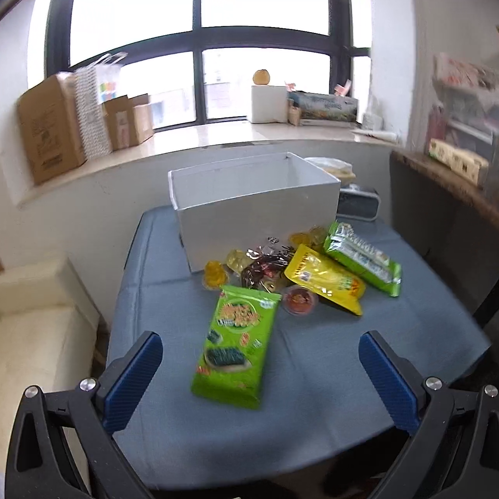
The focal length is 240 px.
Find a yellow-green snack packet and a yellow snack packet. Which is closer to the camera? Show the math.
Yellow-green snack packet: pixel (229, 370), depth ≈ 23.9 cm
Yellow snack packet: pixel (313, 270), depth ≈ 33.9 cm
Comparison: 23.9 < 33.9
Closer to the camera: yellow-green snack packet
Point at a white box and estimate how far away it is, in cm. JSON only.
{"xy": [231, 204], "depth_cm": 34.1}
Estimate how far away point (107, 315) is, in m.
0.865
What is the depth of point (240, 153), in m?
0.621
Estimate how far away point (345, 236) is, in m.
0.368
